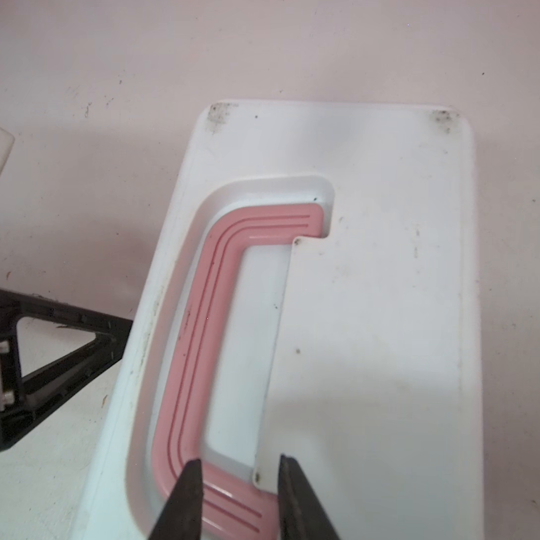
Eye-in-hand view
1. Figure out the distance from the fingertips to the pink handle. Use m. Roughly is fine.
It measures 0.06 metres.
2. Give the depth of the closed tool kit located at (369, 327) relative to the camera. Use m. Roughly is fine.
Around 0.13 metres.
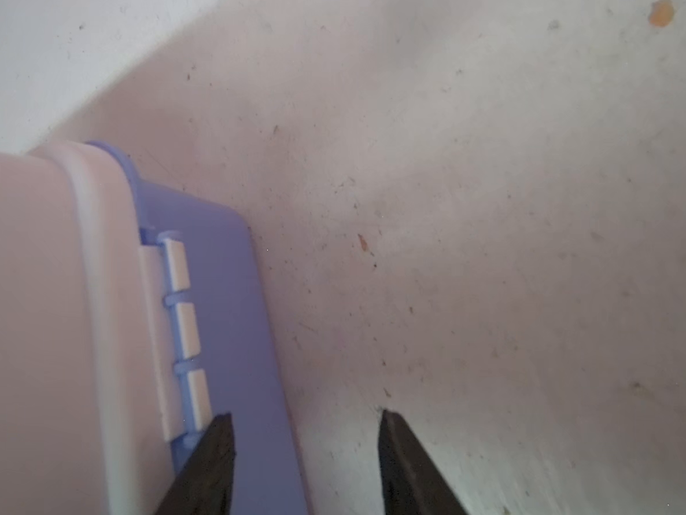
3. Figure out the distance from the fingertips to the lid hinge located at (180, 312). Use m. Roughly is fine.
It measures 0.04 metres.
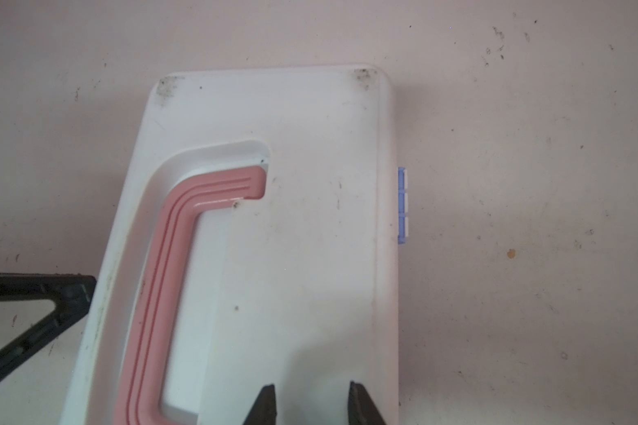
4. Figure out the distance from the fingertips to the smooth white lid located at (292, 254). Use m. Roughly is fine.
It measures 0.05 metres.
